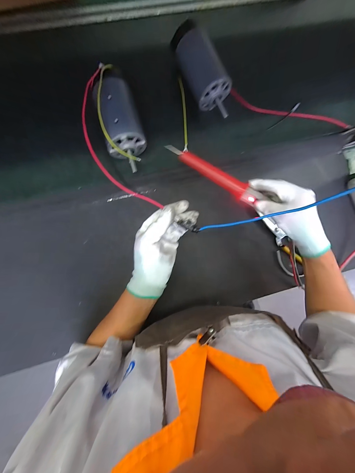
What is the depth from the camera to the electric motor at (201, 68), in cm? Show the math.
Edge pixels: (180, 25), (227, 117)
Physical size across the line of sight ≈ 23.7 cm
Apparent size = √((227 - 180)² + (117 - 25)²) = 103 px
Focal length ≈ 190 px
Depth = focal length · physical size / apparent size = 190 · 23.7 / 103 = 43.7 cm
